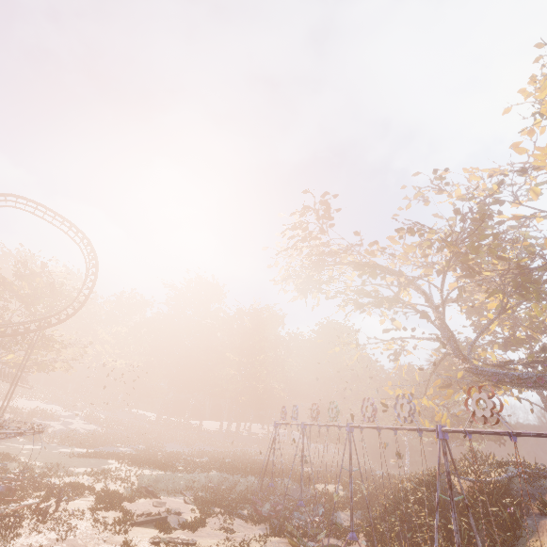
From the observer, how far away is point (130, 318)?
7314cm

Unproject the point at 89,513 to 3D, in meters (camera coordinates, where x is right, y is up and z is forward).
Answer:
(-10.24, -13.40, 16.48)

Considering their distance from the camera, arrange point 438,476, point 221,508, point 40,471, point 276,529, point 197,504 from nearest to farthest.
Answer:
1. point 438,476
2. point 276,529
3. point 221,508
4. point 197,504
5. point 40,471

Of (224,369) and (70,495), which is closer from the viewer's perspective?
(70,495)

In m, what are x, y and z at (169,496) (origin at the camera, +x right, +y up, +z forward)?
(-8.03, -17.30, 23.04)

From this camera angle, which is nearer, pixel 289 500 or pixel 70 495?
pixel 70 495

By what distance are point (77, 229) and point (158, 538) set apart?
3025cm

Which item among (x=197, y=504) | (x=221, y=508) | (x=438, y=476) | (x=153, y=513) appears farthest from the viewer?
(x=197, y=504)

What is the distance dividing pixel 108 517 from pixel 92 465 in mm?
15331

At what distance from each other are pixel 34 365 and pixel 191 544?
32779mm

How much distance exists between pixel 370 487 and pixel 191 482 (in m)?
16.6

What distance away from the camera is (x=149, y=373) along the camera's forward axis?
7489 cm

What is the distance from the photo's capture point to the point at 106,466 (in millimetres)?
28720

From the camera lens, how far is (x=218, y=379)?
2732 inches

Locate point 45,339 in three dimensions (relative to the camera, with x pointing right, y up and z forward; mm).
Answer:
(-25518, -7430, 33143)

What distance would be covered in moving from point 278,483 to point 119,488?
49.6 feet

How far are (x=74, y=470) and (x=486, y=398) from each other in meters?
32.8

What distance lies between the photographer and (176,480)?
2644 centimetres

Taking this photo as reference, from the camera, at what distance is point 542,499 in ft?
48.0

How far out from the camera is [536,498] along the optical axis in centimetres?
1508

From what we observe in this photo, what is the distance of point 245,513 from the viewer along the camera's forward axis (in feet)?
70.9

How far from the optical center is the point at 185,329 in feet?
238

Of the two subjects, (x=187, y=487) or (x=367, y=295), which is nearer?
(x=367, y=295)
